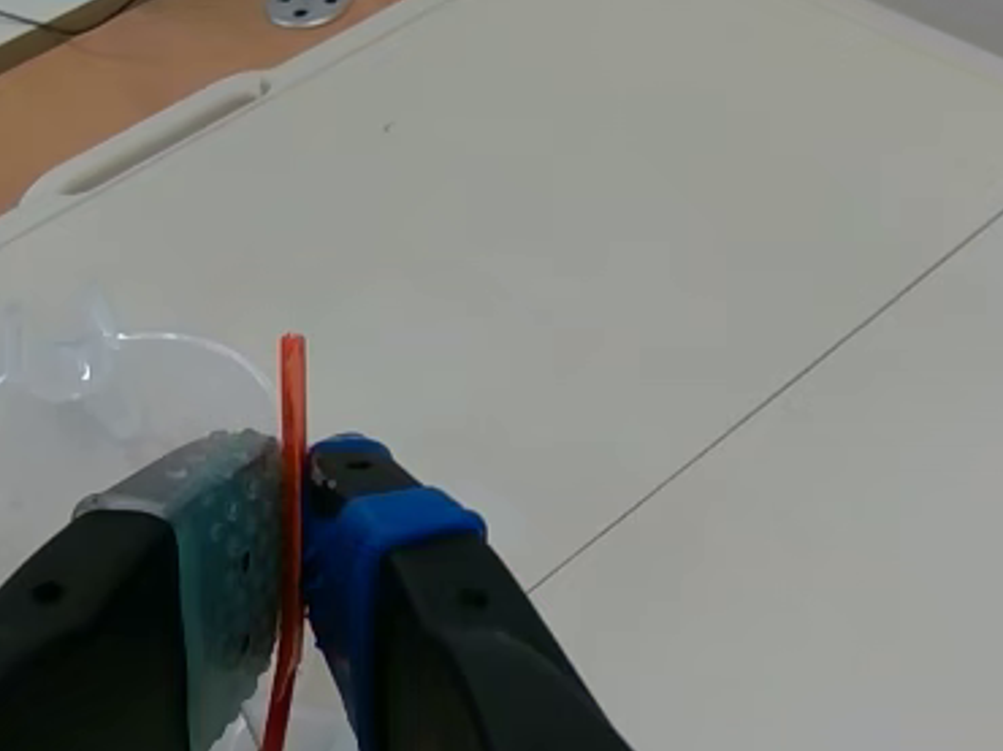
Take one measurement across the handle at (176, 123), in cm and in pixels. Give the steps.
Real size: about 12.6 cm
Endpoints: (24, 204), (264, 78)
Size in pixels = sqrt((264 - 24)^2 + (204 - 78)^2) = 271 px
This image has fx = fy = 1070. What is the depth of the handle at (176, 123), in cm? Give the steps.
Depth = focal length * real size / size in pixels = 1070 * 12.6 / 271 = 49.7 cm
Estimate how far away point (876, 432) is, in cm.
34.0
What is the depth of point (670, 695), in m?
0.297
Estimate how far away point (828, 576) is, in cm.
31.3
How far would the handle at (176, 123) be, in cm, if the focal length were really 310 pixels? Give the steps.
Depth = focal length * real size / size in pixels = 310 * 12.6 / 271 = 14.4 cm
